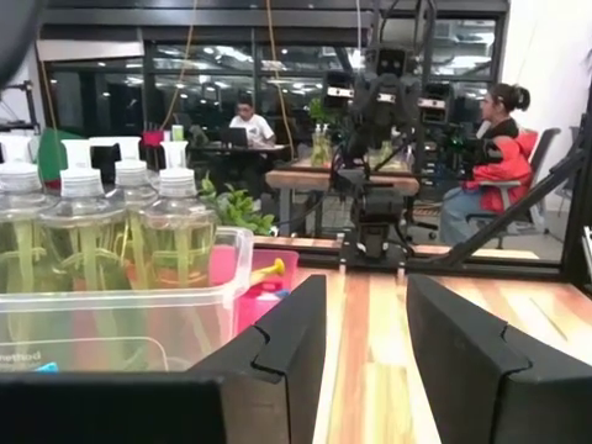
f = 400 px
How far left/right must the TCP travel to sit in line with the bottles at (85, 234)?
Left 7.5in.

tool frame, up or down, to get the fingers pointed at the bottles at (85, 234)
Down.

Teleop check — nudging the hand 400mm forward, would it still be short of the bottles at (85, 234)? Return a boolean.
False

